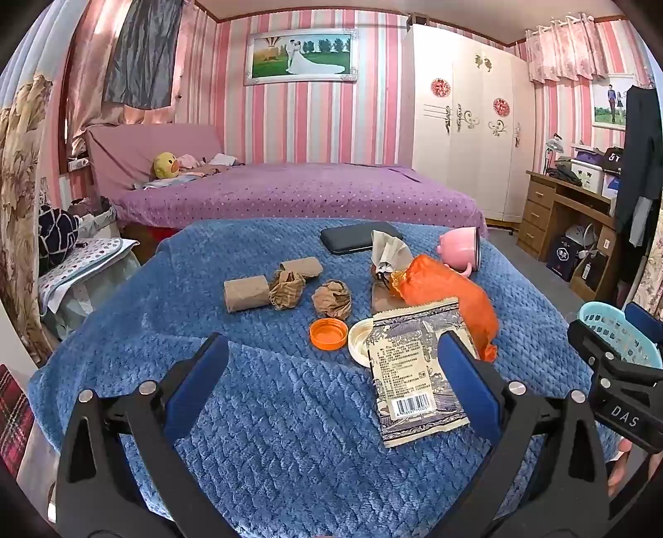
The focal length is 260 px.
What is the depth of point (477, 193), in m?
2.378
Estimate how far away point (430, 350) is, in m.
0.202
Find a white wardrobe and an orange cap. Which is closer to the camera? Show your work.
White wardrobe: at (468, 94), depth ~ 192.8 cm
Orange cap: at (327, 333), depth ~ 27.4 cm
Compare the depths: 27.4 < 192.8
Answer: orange cap
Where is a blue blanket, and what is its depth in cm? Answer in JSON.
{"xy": [286, 451], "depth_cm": 15.3}
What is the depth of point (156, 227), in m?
1.151
